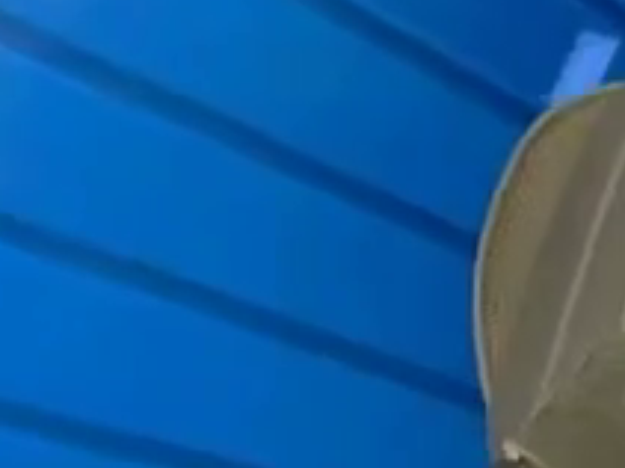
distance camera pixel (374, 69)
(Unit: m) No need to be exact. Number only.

0.20

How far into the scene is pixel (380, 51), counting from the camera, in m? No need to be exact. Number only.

0.20

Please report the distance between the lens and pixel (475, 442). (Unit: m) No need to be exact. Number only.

0.23

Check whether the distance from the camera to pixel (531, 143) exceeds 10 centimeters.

Yes.

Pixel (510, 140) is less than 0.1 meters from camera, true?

No.

